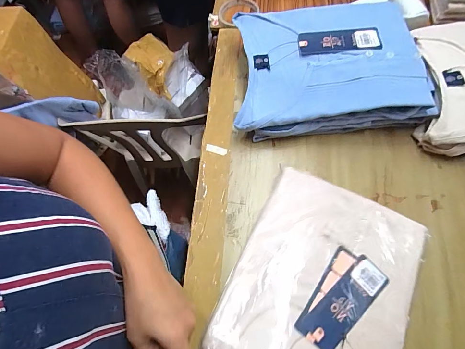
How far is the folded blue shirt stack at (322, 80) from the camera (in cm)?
45.7
